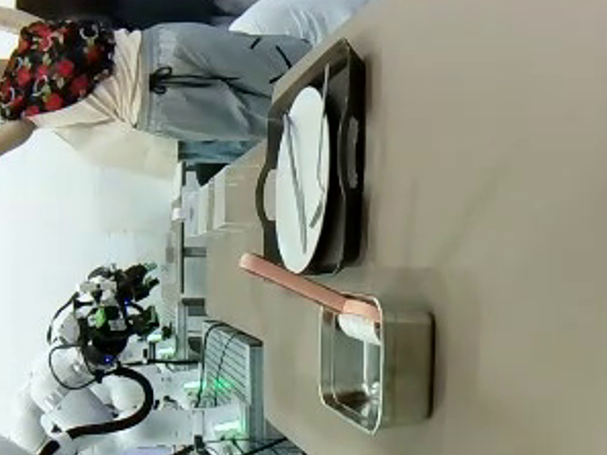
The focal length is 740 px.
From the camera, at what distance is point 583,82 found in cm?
47.1

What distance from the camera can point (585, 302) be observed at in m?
0.456

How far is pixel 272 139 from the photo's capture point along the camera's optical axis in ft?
4.014

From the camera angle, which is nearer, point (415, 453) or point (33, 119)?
point (415, 453)

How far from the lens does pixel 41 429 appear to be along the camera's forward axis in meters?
1.306

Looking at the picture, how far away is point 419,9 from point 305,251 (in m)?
0.397

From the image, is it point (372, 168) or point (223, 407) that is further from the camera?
point (223, 407)

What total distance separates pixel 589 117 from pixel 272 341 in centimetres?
84.8

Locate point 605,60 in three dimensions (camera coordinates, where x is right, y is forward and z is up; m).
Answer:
(0.192, 0.449, 0.115)

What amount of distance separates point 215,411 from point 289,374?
1224 millimetres

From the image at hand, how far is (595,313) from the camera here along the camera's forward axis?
17.44 inches

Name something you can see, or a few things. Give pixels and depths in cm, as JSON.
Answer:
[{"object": "tray", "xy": [346, 147], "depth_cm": 87.7}]

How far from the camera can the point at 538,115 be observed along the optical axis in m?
0.523

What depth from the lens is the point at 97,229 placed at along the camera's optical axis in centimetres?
450.9

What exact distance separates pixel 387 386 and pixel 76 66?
1.444 m

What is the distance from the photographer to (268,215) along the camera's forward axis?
125.8 centimetres

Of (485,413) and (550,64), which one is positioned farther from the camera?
(485,413)

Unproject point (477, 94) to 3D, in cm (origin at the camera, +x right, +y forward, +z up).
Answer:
(14.3, 61.3, 11.5)
